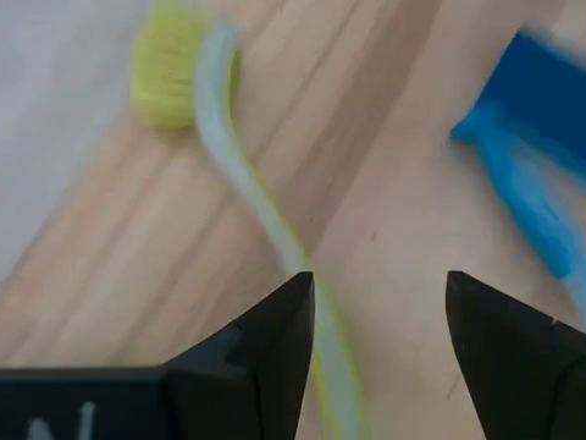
Tell me the sideways offset of the yellow-green brush located at (186, 50) relative to the end effector.
left 0.088 m
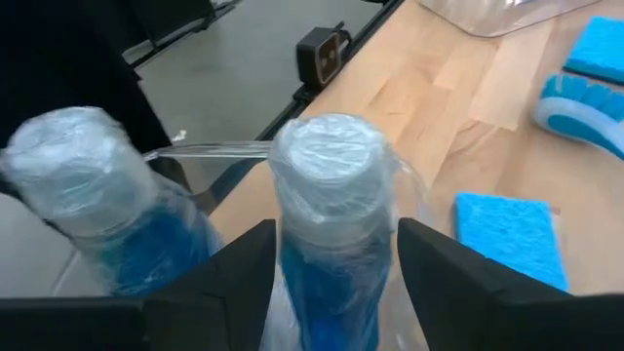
Tell me the sideways offset of the light blue sponge located at (505, 229) relative to the end effector.
right 0.127 m
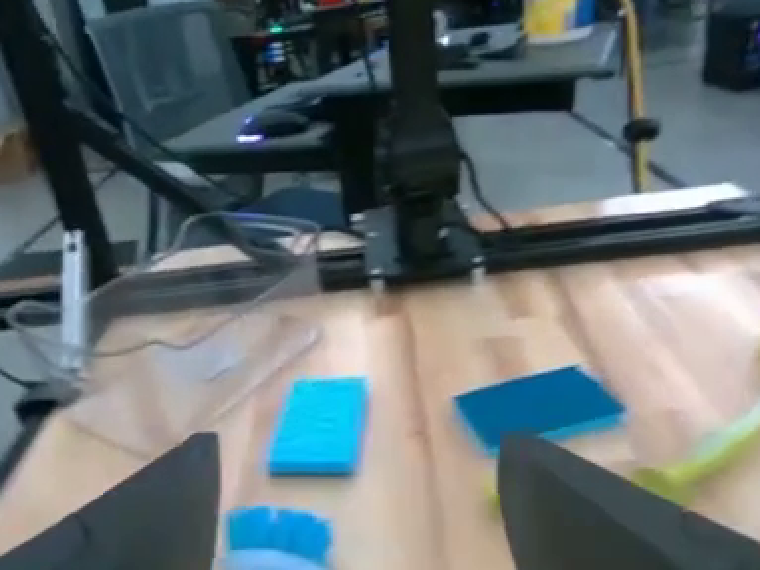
Tell me the sideways offset of the light blue sponge located at (316, 445) relative to the end effector.
left 0.002 m
